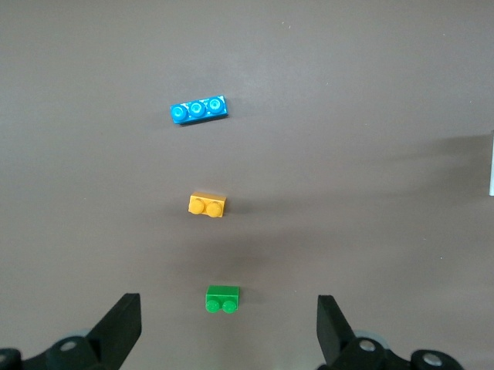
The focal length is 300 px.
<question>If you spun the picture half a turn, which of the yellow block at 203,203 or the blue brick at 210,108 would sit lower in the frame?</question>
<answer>the blue brick</answer>
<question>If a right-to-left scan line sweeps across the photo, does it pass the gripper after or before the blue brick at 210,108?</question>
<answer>before</answer>
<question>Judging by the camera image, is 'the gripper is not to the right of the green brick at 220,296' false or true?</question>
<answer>false</answer>
